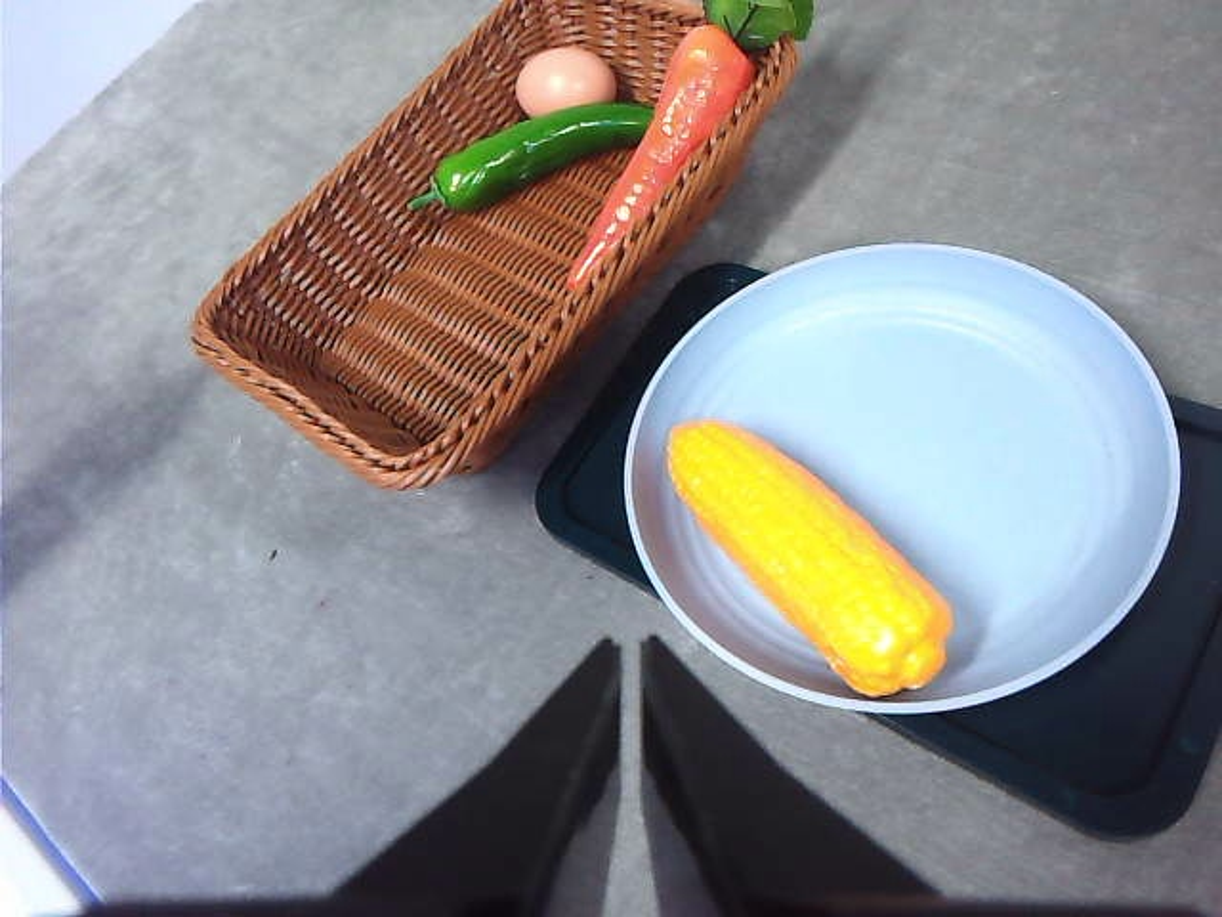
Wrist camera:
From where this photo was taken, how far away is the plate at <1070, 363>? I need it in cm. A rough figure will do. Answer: The depth of the plate at <1070, 363> is 34 centimeters.
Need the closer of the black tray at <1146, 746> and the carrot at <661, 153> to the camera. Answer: Of the two, the black tray at <1146, 746> and the carrot at <661, 153>, the one nearest the camera is the black tray.
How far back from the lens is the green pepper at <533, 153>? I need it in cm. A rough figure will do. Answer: The z-distance from the camera to the green pepper at <533, 153> is 47 centimeters.
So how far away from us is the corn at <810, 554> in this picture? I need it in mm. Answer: Seen from the camera, the corn at <810, 554> lies at a depth of 296 millimeters.
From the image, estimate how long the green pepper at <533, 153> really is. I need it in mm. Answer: The span of the green pepper at <533, 153> along its longest direction is 141 millimeters.
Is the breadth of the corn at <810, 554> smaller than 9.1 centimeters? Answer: Yep.
